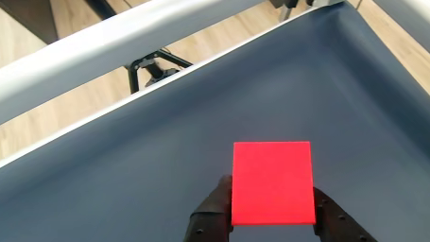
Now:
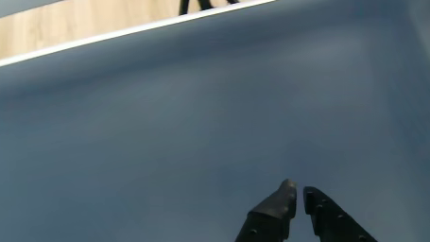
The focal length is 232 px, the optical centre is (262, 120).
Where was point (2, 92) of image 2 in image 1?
out of view
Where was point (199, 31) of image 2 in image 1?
[131, 123]
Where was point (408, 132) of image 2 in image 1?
[339, 161]
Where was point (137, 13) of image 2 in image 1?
[101, 96]
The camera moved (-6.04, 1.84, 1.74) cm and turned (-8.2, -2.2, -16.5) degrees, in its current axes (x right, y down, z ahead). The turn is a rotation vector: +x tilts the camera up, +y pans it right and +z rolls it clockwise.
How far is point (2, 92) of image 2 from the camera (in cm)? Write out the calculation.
Same point in image 1: out of view, so can't triangulate
Estimated depth ≈ 23.0 cm
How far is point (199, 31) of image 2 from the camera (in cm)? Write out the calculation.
Same point in image 1: (131, 123)
Lens distortion: small
Corrected for the turn = (131, 123) rotated by (8.2, 2.2, 16.5) degrees = (149, 54)
Shift in x = 149 − 199 = -50 px
Pixels from centre = 149 − 262 = -113 px
Depth = (focal length × move right − pixels from centre × move ahead) / shift = (232 × (-6.04) − (-113) × 1.74) / (-50) = (-1401.28 − (-196.62)) / (-50) = -1204.66 / (-50) = 24.1 cm
